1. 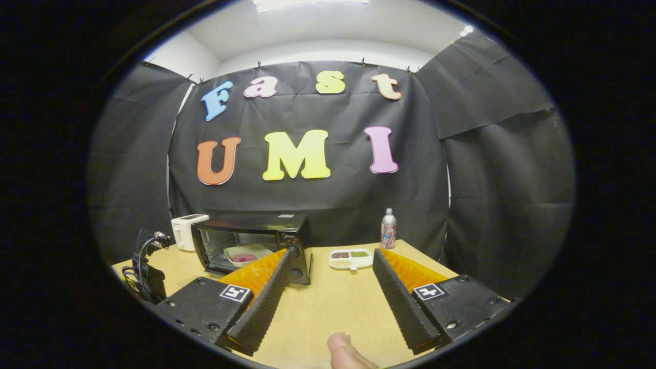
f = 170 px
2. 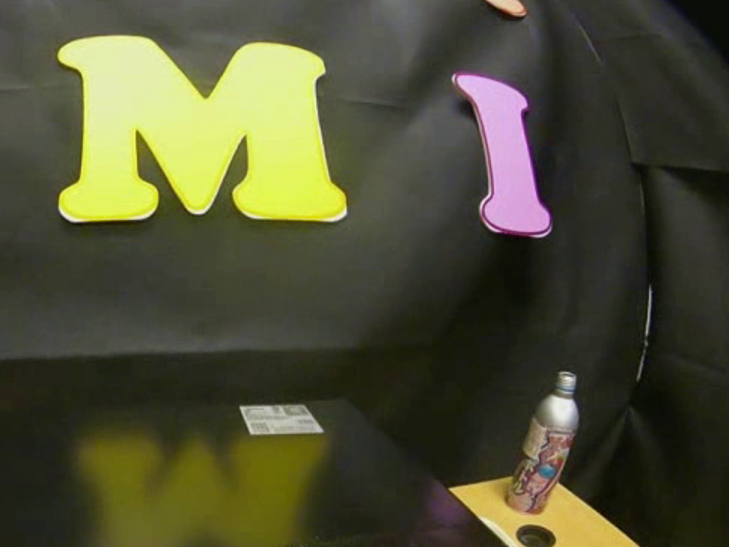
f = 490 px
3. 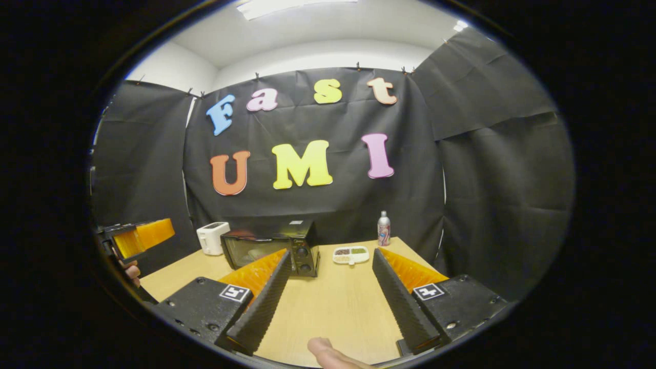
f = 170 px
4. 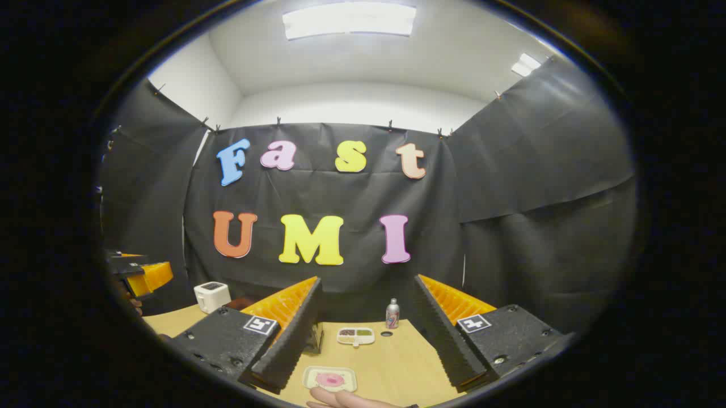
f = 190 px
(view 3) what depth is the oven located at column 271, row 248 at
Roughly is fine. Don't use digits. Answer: Five hundred three millimetres.
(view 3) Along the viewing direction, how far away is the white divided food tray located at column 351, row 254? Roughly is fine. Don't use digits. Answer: Six hundred eighty-four millimetres.
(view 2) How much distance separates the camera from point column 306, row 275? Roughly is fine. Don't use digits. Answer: Five hundred sixty-two millimetres.
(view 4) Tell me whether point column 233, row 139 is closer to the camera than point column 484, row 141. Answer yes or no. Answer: No.
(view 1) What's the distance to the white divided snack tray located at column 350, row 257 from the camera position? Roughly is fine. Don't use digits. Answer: Five hundred seventy-four millimetres.
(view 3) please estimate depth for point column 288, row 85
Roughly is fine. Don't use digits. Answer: Eight hundred ninety millimetres.
